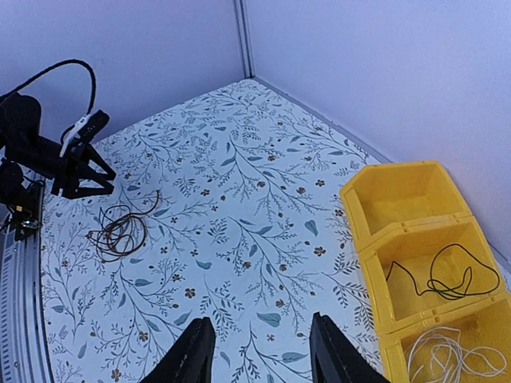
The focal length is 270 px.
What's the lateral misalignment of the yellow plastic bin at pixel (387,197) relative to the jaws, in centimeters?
22.5 cm to the right

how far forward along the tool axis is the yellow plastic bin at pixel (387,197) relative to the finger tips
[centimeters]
roughly 32.1 cm

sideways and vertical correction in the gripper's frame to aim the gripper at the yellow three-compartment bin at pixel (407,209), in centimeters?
25.9 cm to the right; 12.1 cm down

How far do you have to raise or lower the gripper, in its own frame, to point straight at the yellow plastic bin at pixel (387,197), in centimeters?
10.8 cm down

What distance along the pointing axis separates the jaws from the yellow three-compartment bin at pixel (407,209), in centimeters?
roughly 30.0 cm

